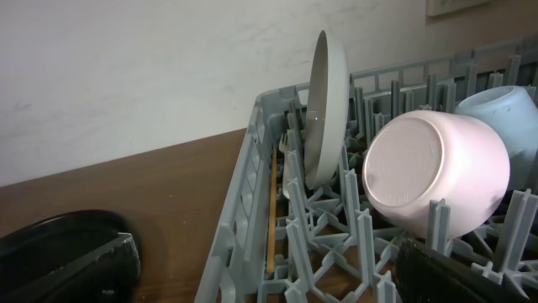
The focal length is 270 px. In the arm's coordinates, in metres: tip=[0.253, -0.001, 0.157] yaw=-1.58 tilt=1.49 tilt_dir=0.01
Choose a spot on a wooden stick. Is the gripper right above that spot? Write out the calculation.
Wooden stick: pixel (271, 236)
Going straight down, the gripper lands: below the picture
Gap right in the picture ≈ -0.032 m
Gap up in the picture ≈ 0.150 m
Picture right, in the arm's axes = (cos(yaw), sin(yaw)) = (cos(-1.58), sin(-1.58)) = (-0.009, -1.000)
Picture up, in the arm's axes = (-sin(yaw), cos(yaw)) = (1.000, -0.009)
Move = gap right × picture right + gap up × picture up = -0.032 × (-0.009, -1.000) + 0.150 × (1.000, -0.009) = (0.150, 0.031) m
Goal = tip + move = (0.253, -0.001) + (0.150, 0.031) = (0.403, 0.030) m
Length of the move = √(0.150² + 0.031²) = 0.153 m
Lined up (within 0.02 m)? 0.153 ≥ 0.02, so no
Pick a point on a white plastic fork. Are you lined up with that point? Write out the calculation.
White plastic fork: pixel (282, 146)
Going straight down, the gripper lands: below the picture
Gap right in the picture ≈ -0.009 m
Gap up in the picture ≈ 0.333 m
Picture right, in the arm's axes = (cos(yaw), sin(yaw)) = (cos(-1.58), sin(-1.58)) = (-0.009, -1.000)
Picture up, in the arm's axes = (-sin(yaw), cos(yaw)) = (1.000, -0.009)
Move = gap right × picture right + gap up × picture up = -0.009 × (-0.009, -1.000) + 0.333 × (1.000, -0.009) = (0.333, 0.006) m
Goal = tip + move = (0.253, -0.001) + (0.333, 0.006) = (0.586, 0.005) m
Length of the move = √(0.333² + 0.006²) = 0.333 m
Lined up (within 0.02 m)? 0.333 ≥ 0.02, so no
